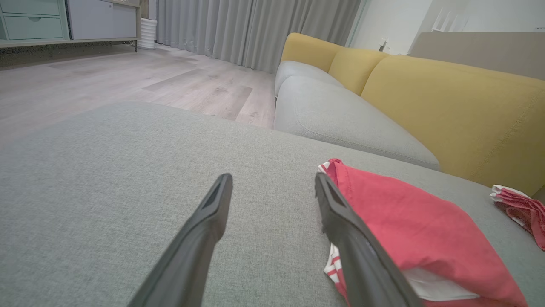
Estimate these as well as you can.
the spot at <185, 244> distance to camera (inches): 2.5
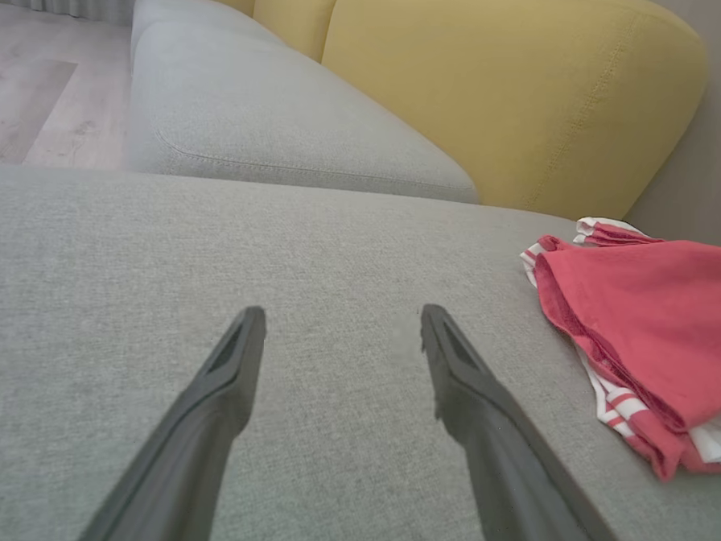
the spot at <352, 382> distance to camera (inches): 7.0
